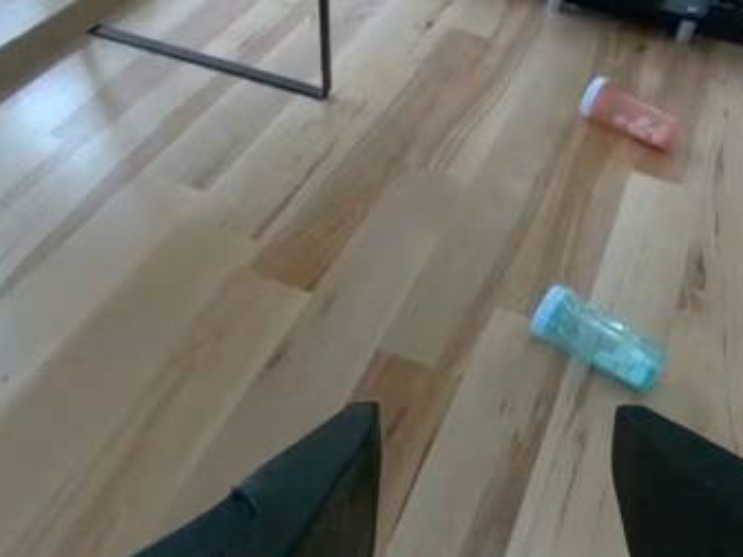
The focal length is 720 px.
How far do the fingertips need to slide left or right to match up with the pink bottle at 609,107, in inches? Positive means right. 3.8
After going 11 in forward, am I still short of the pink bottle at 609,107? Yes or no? yes
